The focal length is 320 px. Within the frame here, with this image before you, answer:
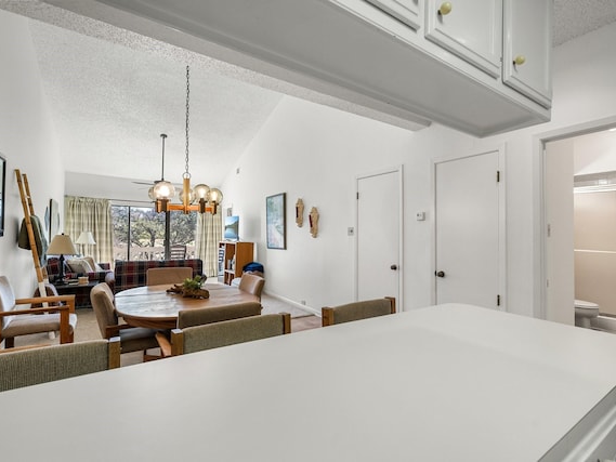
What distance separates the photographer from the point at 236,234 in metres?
7.73

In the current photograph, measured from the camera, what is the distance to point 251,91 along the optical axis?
213 inches

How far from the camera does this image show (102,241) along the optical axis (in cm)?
800

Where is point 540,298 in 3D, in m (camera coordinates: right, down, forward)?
(1.70, 0.49, 2.24)

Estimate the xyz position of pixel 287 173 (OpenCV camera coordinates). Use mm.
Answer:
(-350, -1003, 5556)

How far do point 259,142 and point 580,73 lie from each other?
5475 mm

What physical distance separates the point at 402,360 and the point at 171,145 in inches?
275

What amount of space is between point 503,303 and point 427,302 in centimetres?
74

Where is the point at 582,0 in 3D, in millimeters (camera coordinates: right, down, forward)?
(1537, -1288, 1704)

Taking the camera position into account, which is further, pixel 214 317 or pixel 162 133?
pixel 162 133

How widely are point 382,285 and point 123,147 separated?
6.07 m

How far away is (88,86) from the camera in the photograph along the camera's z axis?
494 centimetres

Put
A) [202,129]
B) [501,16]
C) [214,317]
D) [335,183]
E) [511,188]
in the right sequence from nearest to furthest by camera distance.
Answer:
1. [501,16]
2. [214,317]
3. [511,188]
4. [335,183]
5. [202,129]

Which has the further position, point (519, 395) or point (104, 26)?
point (104, 26)

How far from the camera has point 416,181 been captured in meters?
3.19

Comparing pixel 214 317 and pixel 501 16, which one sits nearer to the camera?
pixel 501 16

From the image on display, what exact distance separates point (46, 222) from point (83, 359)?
17.9 ft

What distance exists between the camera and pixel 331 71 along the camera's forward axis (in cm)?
100

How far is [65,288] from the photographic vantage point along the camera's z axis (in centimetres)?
490

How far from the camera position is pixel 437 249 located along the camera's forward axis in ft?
9.72

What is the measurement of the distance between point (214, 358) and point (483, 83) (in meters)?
1.21

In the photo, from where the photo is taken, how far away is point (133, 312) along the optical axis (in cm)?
234

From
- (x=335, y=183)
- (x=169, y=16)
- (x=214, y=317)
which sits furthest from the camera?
(x=335, y=183)
